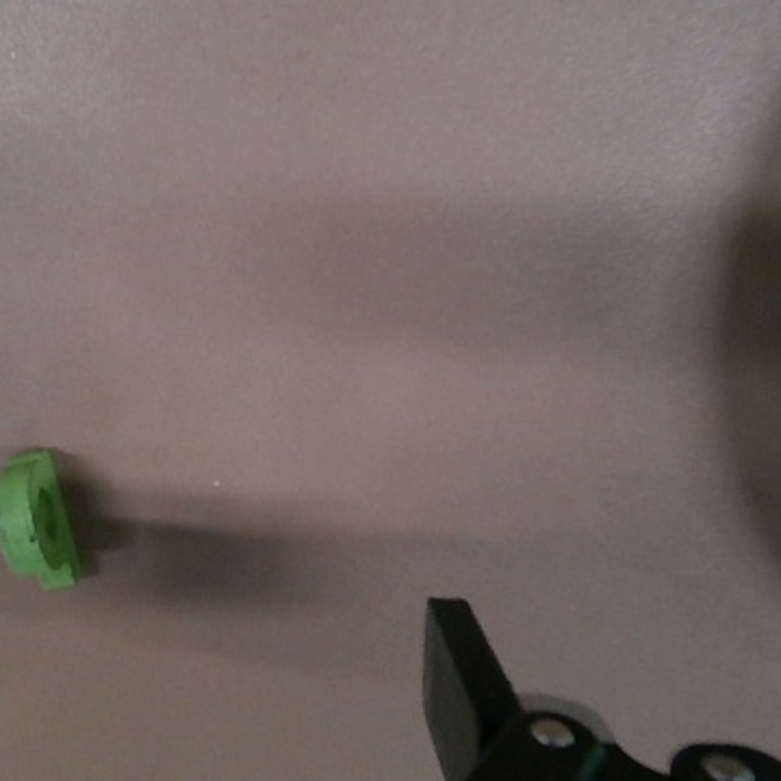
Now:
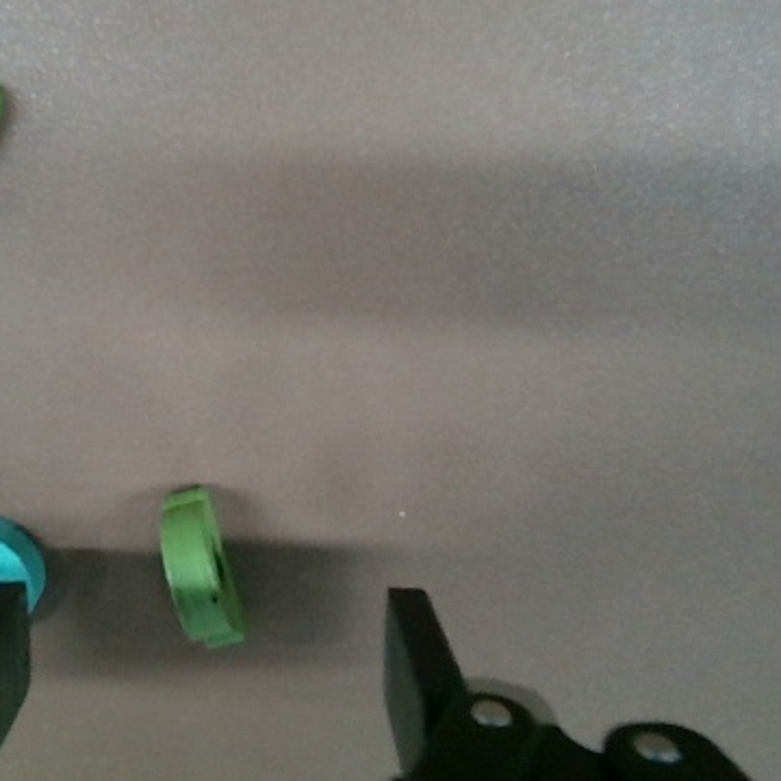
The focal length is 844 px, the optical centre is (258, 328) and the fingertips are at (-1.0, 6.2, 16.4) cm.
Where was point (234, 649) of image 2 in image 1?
[73, 592]
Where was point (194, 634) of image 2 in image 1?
[18, 569]
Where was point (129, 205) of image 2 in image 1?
out of view
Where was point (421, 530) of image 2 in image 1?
[261, 502]
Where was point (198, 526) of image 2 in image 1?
[26, 482]
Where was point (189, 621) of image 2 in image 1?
[12, 557]
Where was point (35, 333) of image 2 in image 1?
out of view
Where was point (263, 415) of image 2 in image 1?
[100, 391]
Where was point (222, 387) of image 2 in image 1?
[66, 365]
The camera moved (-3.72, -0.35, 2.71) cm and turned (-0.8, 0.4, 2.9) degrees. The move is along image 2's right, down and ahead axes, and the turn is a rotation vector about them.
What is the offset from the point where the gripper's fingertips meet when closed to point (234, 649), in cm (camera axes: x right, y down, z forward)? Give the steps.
Match in image 1: (73, 592)
Lens distortion: small
Without the rotation = (73, 592) rotated by (0.8, -0.4, -2.9) degrees = (81, 589)
Parallax in x = 81 − 234 = -153 px
Pixels from centre = 81 − 258 = -177 px
Depth = (focal length × move right − pixels from centre × move ahead) / parallax = (844 × (-3.72) − (-177) × 2.71) / (-153) = (-3139.68 − (-479.67)) / (-153) = -2660.01 / (-153) = 17.4 cm
Right of the camera = (x − centre x) × depth / focal length = (234 − 258) × 17.4 / 844 = -0.5 cm
Down from the camera = (y − centre y) × depth / focal length = (649 − 328) × 17.4 / 844 = 6.6 cm
From the fingertips = (right, down, depth) − fingertips = (-0.5, 6.6, 17.4) − (-1.0, 6.2, 16.4) = (0.5, 0.4, 1.0) cm
Between the fingers? maybe
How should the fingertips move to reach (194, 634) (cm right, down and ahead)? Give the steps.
Match in image 1: (18, 569)
Lens distortion: small
Without the rotation = (18, 569) rotated by (0.8, -0.4, -2.9) degrees = (25, 569)
Parallax in x = 25 − 194 = -169 px
Pixels from centre = 25 − 258 = -233 px
Depth = (focal length × move right − pixels from centre × move ahead) / parallax = (844 × (-3.72) − (-233) × 2.71) / (-169) = (-3139.68 − (-631.43)) / (-169) = -2508.25 / (-169) = 14.8 cm
Right of the camera = (x − centre x) × depth / focal length = (194 − 258) × 14.8 / 844 = -1.1 cm
Down from the camera = (y − centre y) × depth / focal length = (634 − 328) × 14.8 / 844 = 5.4 cm
From the fingertips = (right, down, depth) − fingertips = (-1.1, 5.4, 14.8) − (-1.0, 6.2, 16.4) = (-0.1, -0.8, -1.6) cm
Between the fingers? yes
